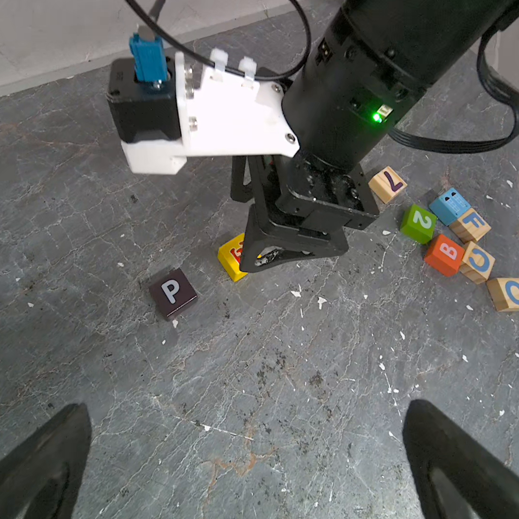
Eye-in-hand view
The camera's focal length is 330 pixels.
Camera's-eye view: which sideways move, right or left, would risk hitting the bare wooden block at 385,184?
right
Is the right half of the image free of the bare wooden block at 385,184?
no
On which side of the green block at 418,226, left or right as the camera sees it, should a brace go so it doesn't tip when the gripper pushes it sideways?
right
